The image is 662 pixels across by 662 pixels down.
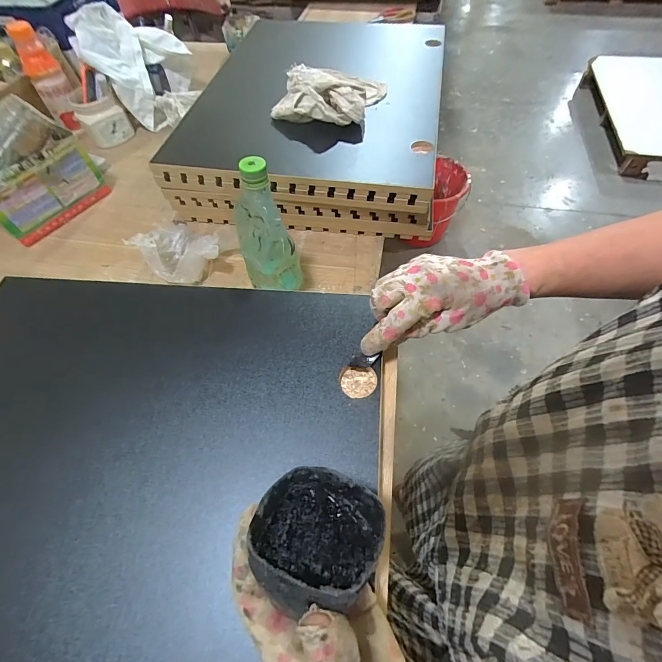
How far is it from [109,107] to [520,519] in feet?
3.15

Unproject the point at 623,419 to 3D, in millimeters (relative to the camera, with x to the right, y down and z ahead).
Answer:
(151, 46, 180)

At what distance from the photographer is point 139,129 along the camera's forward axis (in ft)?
2.57

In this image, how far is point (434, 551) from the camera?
36.6cm

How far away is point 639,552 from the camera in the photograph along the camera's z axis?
137mm

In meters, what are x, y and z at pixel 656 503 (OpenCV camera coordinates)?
(0.122, 0.064, 0.130)

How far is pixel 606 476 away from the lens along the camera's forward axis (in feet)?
0.57

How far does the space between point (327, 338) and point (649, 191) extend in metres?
2.19

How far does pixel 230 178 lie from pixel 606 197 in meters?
1.97

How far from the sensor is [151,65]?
2.537ft

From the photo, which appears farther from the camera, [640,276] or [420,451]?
[420,451]

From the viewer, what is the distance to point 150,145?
2.522ft

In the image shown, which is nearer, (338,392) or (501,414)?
(501,414)

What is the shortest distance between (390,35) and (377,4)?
0.57m

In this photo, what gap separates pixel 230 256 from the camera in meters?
0.58

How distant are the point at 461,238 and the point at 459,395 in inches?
31.47

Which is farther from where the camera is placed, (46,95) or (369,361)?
(46,95)

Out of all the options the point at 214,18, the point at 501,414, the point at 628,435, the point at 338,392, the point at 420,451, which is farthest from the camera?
the point at 214,18

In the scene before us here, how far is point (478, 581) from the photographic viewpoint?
22.9 centimetres

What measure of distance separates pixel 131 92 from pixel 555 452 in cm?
94.4

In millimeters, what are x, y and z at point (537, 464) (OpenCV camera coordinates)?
(134, 86, 225)

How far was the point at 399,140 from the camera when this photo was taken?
55.8 cm

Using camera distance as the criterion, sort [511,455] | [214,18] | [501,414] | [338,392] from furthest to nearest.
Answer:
[214,18] → [338,392] → [501,414] → [511,455]
